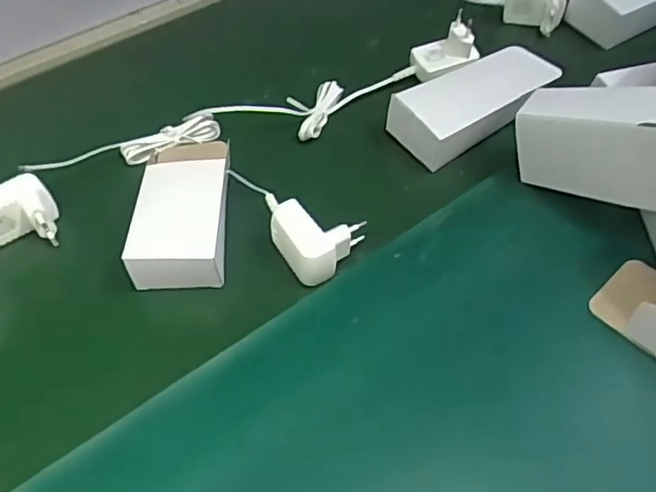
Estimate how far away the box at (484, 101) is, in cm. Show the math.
Opposite edges: (402, 146), (539, 56)
Real size ≈ 14.6 cm
Size in the image = √((539 − 402)² + (146 − 56)²) = 164 px
Focal length ≈ 600 px
Distance = focal length × real size / size in the image = 600 × 14.6 / 164 = 53.4 cm
